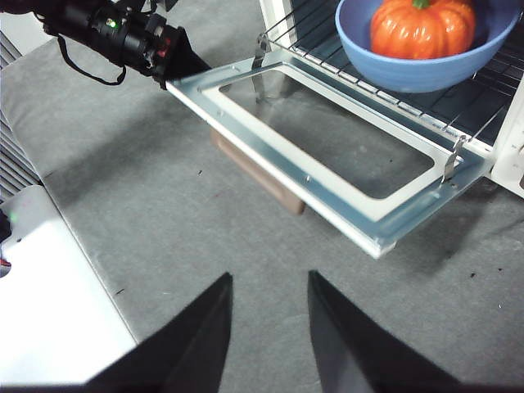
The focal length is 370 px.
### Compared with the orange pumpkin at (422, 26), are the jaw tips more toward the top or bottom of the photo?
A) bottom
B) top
A

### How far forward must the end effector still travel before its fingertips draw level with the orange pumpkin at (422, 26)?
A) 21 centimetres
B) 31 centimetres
A

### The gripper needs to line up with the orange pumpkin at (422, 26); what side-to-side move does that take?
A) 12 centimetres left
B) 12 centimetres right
B

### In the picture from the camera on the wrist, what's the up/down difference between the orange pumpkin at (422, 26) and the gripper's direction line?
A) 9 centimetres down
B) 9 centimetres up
B

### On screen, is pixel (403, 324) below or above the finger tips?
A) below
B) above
A

